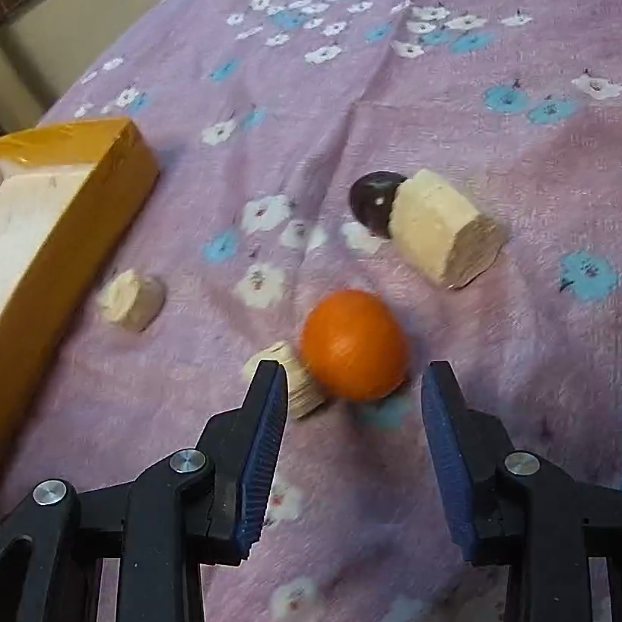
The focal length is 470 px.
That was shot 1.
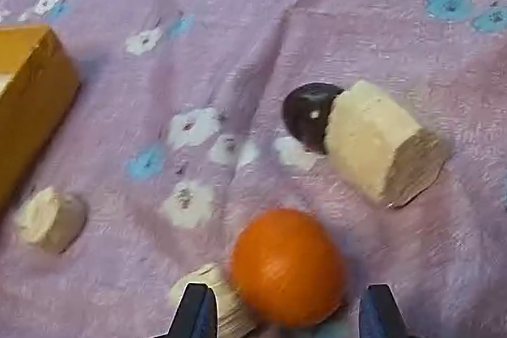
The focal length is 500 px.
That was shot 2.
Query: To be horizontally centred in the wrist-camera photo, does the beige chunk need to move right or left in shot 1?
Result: left
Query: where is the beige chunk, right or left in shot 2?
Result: right
